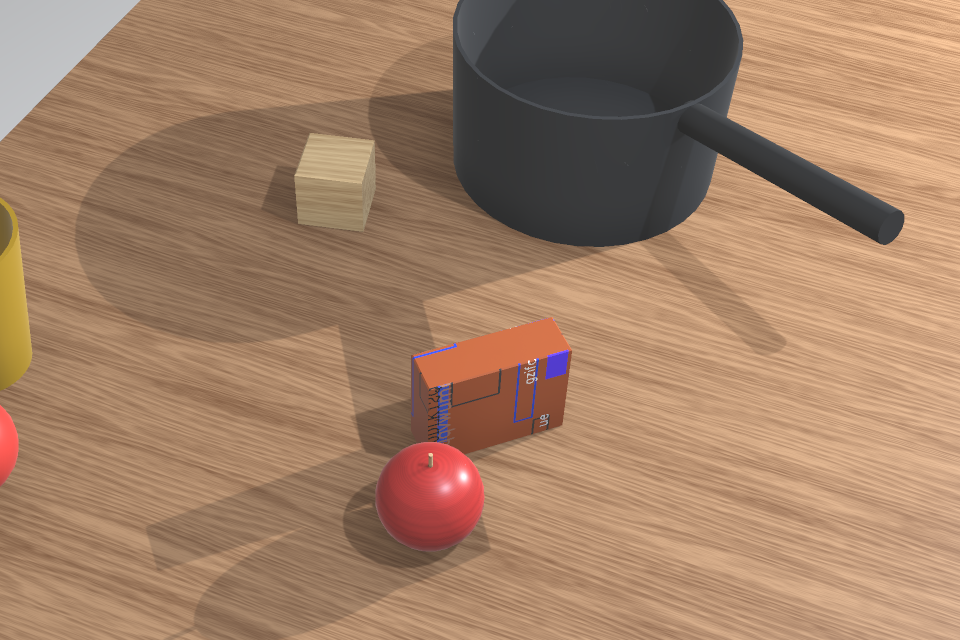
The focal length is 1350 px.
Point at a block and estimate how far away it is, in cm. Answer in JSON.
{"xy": [335, 182], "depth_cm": 91.9}
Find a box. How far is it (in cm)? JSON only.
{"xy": [491, 387], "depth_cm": 78.2}
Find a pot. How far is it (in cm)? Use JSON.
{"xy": [606, 156], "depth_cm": 88.7}
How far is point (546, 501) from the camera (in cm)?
79.8
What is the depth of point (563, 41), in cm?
105.1
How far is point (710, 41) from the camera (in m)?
0.985
